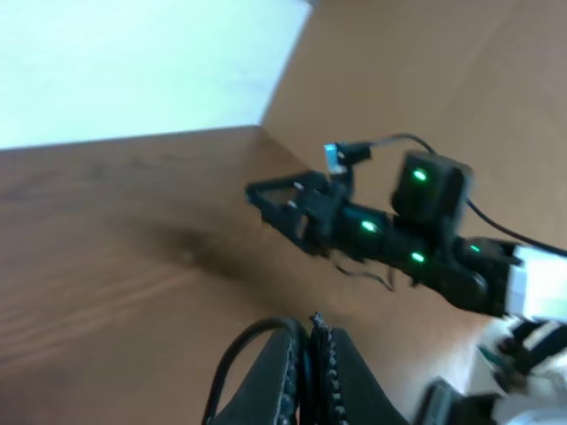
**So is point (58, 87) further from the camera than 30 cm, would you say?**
yes

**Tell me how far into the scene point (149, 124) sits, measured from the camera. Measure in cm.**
83.4 cm

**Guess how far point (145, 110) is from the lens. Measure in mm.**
800 mm

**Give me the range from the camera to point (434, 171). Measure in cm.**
34.7 cm

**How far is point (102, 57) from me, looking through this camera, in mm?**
655 mm

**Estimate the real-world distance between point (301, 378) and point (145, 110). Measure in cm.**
80.8 cm

